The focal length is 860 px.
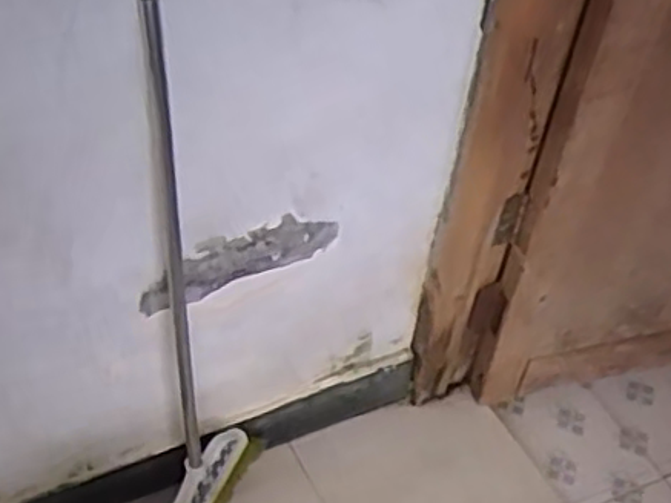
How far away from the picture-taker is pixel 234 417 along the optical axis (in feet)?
4.285

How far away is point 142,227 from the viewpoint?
95.7cm

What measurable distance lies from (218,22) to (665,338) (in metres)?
0.997

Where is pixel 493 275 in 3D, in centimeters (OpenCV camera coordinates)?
(22.4, 3.6, 130.3)

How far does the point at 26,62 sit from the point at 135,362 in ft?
1.504

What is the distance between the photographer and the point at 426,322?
4.482 feet

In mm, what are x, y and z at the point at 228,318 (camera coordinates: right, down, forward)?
(-147, 90, 1151)

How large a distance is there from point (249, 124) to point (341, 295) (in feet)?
1.218

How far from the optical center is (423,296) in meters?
1.305

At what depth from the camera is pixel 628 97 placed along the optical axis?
1071mm

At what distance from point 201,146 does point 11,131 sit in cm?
21.3

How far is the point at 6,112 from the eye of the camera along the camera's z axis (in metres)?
0.788

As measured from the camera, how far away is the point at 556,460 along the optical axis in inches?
58.19

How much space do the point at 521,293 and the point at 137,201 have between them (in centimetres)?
61.9

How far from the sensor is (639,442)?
5.003 ft

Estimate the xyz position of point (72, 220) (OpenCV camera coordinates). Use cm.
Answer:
(-28.7, -3.5, 91.0)

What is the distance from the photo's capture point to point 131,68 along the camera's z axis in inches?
32.41
